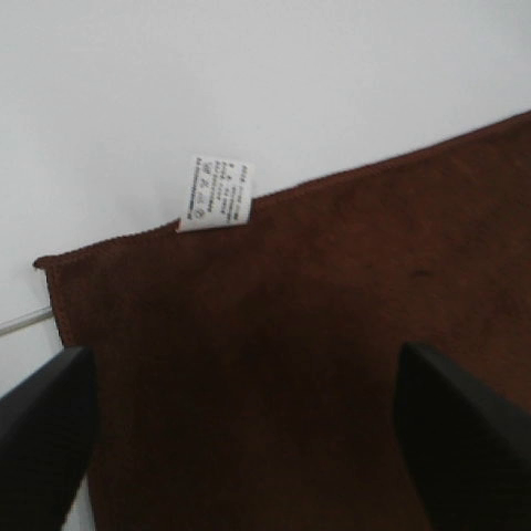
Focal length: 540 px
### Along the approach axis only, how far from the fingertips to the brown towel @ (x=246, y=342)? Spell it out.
Nine centimetres

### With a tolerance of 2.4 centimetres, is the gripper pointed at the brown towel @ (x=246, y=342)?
No

